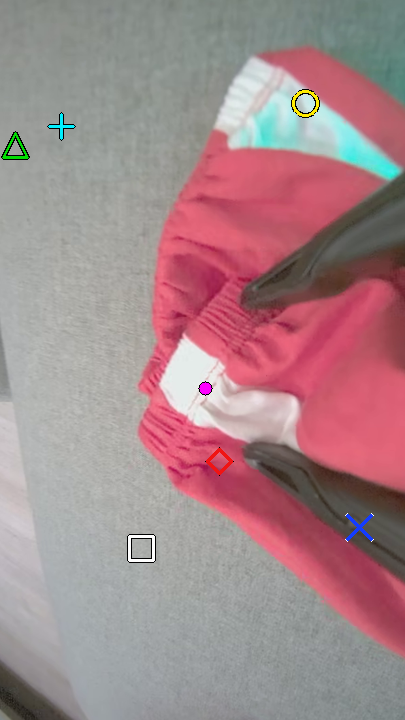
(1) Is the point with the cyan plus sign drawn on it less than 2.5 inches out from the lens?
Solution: no
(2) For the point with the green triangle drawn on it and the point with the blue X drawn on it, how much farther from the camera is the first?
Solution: 4.4 inches
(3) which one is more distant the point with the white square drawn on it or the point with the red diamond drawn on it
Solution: the point with the white square drawn on it
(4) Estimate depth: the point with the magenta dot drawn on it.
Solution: 4.4 inches
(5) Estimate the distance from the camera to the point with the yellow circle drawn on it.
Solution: 3.7 inches
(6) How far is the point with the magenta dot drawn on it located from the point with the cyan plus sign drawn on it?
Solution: 5.4 inches
